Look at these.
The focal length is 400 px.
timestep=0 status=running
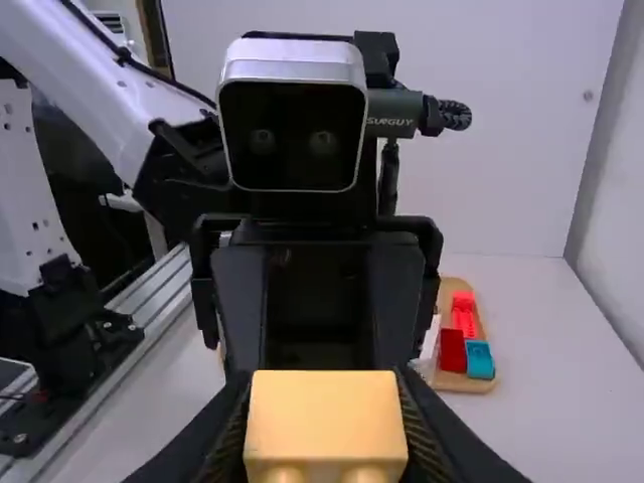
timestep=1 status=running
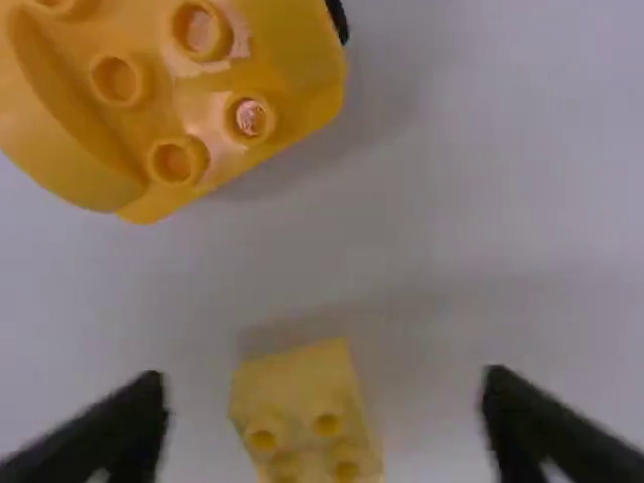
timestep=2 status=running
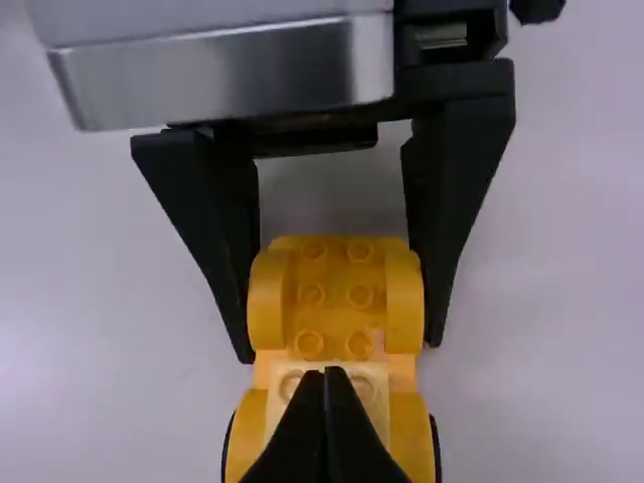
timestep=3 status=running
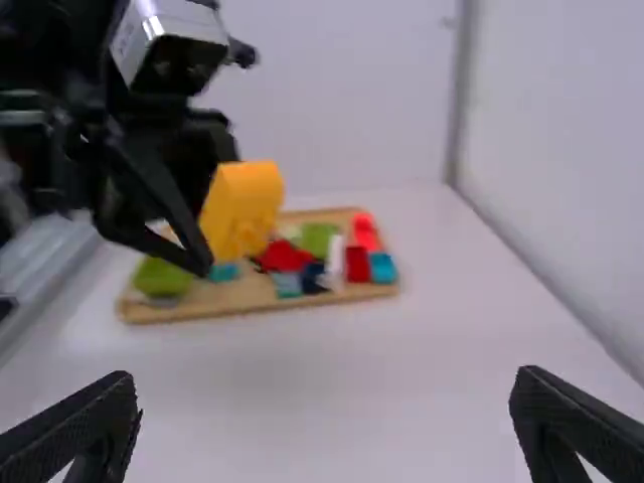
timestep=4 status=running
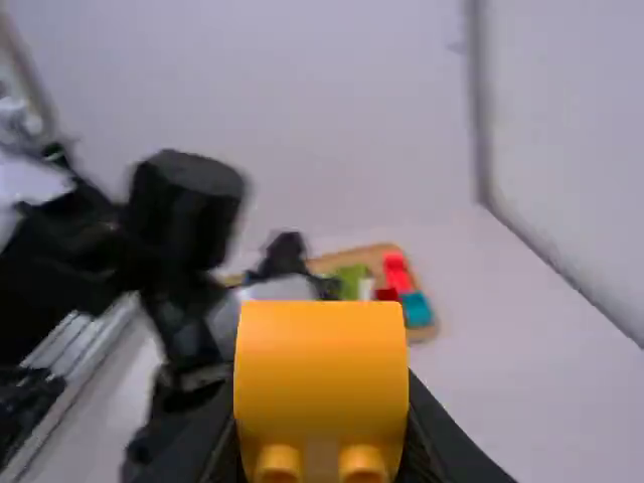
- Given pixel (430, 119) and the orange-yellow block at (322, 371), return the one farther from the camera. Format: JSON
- {"estimate": "pixel (430, 119)"}
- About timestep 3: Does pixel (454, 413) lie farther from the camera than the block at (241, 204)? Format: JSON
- {"estimate": true}
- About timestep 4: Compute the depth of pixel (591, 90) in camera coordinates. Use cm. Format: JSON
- {"estimate_cm": 49.6}
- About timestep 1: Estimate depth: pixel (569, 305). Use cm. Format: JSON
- {"estimate_cm": 10.8}
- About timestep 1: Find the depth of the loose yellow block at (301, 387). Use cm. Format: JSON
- {"estimate_cm": 9.6}
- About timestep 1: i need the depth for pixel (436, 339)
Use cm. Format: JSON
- {"estimate_cm": 11.2}
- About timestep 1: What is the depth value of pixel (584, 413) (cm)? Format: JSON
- {"estimate_cm": 12.3}
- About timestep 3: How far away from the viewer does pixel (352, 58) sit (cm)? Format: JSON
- {"estimate_cm": 73.1}
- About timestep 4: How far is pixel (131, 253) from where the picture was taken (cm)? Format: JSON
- {"estimate_cm": 23.3}
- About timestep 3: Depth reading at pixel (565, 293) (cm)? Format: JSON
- {"estimate_cm": 51.3}
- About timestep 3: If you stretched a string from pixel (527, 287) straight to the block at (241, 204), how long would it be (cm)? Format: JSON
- {"estimate_cm": 46.1}
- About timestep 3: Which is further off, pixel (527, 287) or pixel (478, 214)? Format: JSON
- {"estimate": "pixel (478, 214)"}
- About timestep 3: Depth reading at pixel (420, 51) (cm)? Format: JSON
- {"estimate_cm": 73.4}
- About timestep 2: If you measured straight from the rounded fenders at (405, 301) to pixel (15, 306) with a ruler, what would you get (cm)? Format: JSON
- {"estimate_cm": 16.1}
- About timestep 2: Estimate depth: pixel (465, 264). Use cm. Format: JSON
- {"estimate_cm": 15.4}
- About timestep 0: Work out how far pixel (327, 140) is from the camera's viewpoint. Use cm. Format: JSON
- {"estimate_cm": 11.9}
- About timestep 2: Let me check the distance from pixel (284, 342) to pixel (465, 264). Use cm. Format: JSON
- {"estimate_cm": 8.1}
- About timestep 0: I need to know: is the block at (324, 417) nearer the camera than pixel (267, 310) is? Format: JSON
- {"estimate": true}
